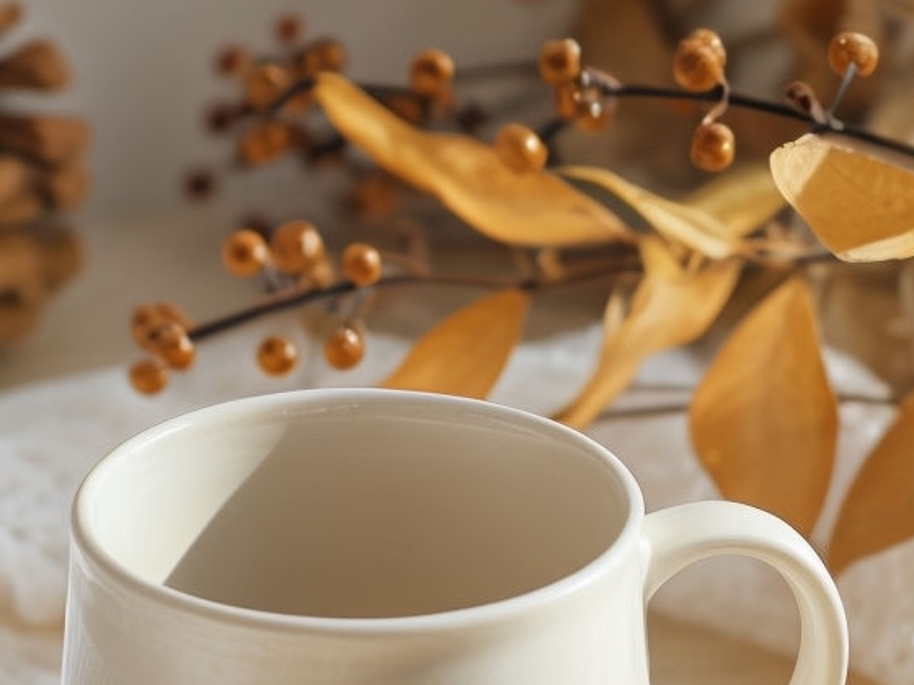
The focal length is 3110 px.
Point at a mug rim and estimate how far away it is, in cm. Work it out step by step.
Location: (356, 622)
Endpoints: (70, 517), (642, 512)
Size in the image = sqrt((642 - 70)**2 + (517 - 512)**2) = 572 px
Actual size ~ 8.2 cm
Depth = focal length * actual size / size in the image = 3110 * 8.2 / 572 = 44.6 cm
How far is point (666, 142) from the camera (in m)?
0.768
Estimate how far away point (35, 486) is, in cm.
63.0
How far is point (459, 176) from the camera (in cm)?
58.7
